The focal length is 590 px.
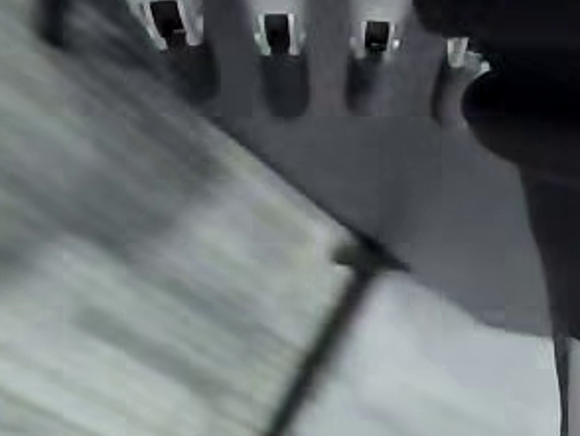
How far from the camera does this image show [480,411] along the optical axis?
25.46 inches

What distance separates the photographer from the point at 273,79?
17.3 centimetres

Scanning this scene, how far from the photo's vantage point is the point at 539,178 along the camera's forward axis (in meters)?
0.074

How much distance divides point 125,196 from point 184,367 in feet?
0.681

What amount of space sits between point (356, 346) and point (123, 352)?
0.898 ft

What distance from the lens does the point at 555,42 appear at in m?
0.066

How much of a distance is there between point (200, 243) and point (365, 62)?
0.571m

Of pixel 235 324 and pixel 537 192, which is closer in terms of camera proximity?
pixel 537 192

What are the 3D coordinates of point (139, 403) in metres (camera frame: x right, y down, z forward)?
(-0.163, 0.204, 0.668)

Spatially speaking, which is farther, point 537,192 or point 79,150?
point 79,150

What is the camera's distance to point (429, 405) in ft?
2.192

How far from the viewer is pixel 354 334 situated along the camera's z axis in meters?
0.744

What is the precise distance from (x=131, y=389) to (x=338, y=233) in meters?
0.331

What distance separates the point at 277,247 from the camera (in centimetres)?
77.0

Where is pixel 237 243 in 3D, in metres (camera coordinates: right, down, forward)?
(-0.061, 0.032, 0.736)

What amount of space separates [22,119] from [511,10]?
61.1cm

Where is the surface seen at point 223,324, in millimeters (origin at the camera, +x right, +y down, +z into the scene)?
(-77, 128, 724)

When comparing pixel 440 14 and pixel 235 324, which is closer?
pixel 440 14

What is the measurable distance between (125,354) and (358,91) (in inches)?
21.68

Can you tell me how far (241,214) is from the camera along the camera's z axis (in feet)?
2.422

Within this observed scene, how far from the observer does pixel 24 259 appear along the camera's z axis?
0.604 m
